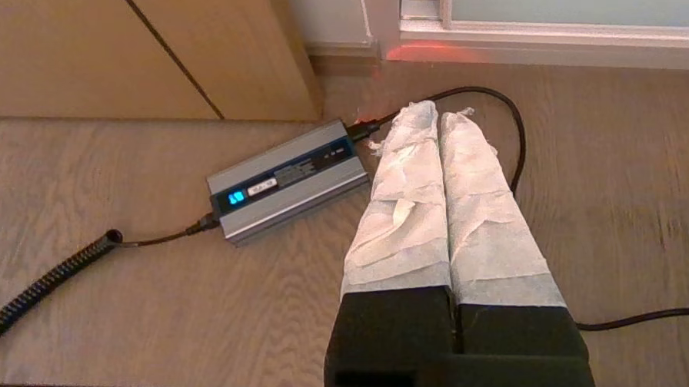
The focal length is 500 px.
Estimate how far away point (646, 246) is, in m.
0.716
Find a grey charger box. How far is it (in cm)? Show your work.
Position in the image: (277, 185)
Edges: (215, 214), (355, 151)
Size in pixels = sqrt((355 - 215)^2 + (214 - 151)^2) = 154 px
True size ≈ 22.4 cm
Depth = focal length * true size / size in pixels = 500 * 22.4 / 154 = 72.7 cm
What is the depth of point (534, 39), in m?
0.806
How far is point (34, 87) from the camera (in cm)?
75.5
